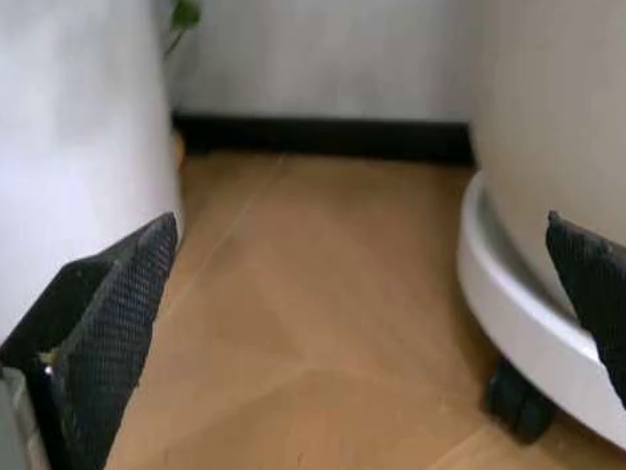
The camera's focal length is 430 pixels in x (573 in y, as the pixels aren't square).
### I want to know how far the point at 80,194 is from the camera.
The depth of the point at 80,194 is 0.49 m.

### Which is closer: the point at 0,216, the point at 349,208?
Looking at the point at 0,216 and the point at 349,208, the camera sits closer to the point at 0,216.

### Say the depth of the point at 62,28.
The camera sees the point at 62,28 at a depth of 0.43 m.

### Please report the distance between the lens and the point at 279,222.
Judging by eye, the point at 279,222 is 0.68 m from the camera.

